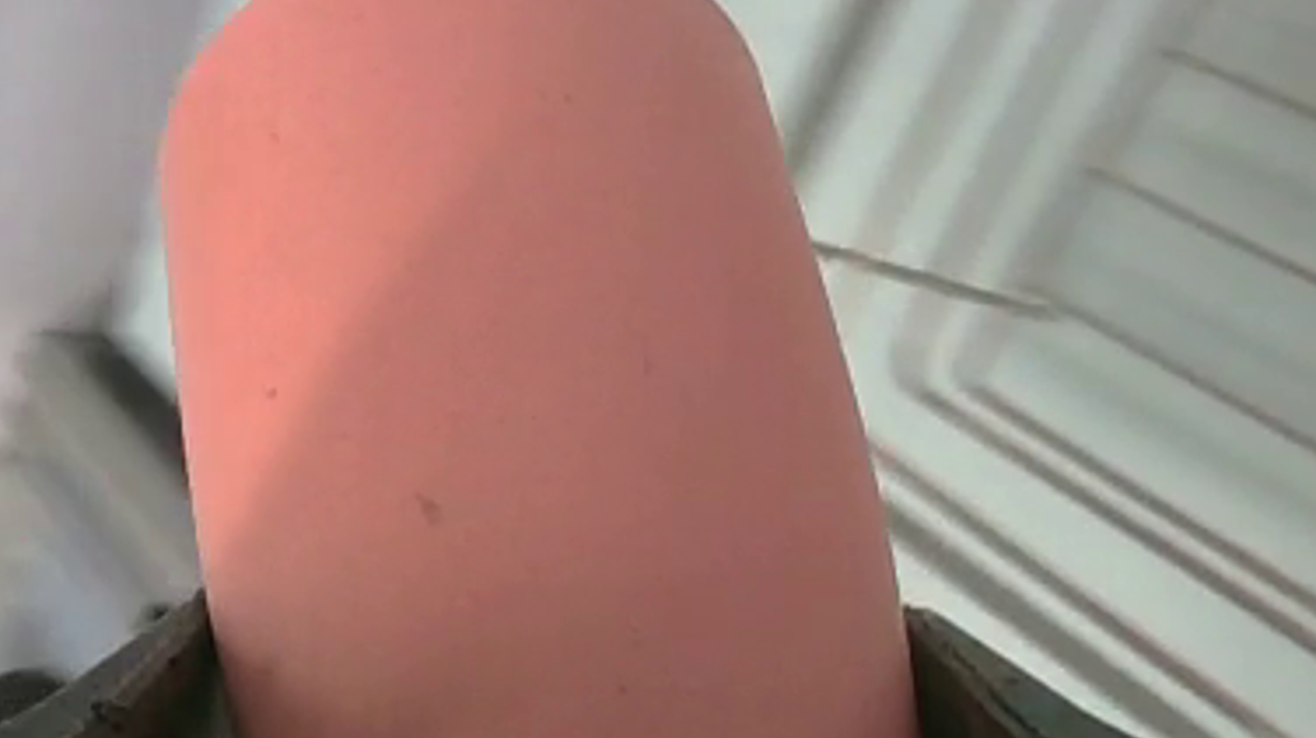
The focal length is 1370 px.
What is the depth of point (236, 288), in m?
0.132
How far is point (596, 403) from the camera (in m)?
0.115
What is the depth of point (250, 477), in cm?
12.4
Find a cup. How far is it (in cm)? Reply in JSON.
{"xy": [526, 508], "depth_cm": 11.1}
